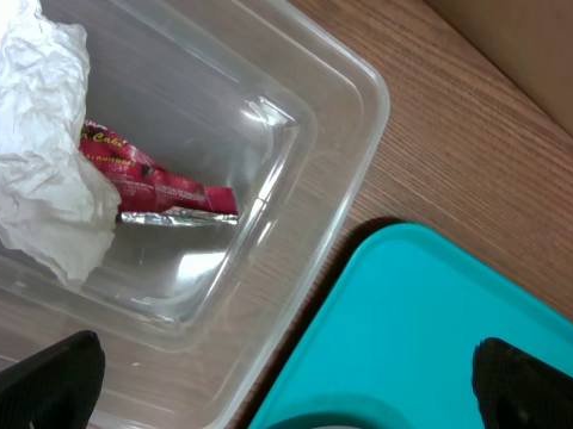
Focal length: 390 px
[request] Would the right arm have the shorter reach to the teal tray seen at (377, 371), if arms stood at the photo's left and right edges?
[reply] Yes.
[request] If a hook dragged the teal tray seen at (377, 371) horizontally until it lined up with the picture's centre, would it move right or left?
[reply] Left.
